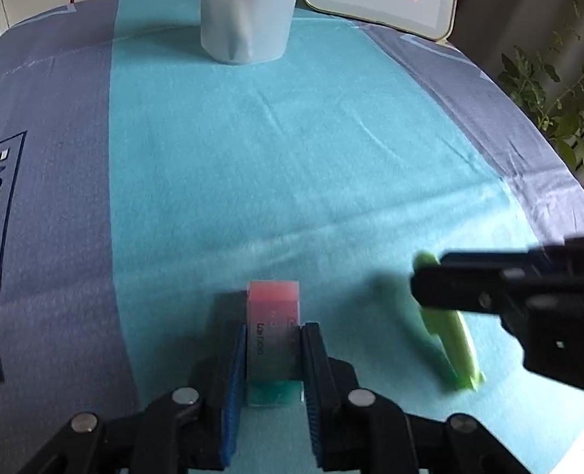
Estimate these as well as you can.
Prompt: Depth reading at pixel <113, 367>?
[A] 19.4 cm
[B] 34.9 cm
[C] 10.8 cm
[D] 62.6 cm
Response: [C]

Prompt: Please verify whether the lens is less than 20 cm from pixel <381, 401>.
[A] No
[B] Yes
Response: [B]

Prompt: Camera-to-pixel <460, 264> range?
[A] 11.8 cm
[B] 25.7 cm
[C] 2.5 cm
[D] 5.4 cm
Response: [A]

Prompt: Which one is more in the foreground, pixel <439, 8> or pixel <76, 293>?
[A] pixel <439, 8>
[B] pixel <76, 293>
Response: [B]

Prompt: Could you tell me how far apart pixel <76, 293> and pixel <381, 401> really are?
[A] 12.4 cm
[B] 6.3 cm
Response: [A]

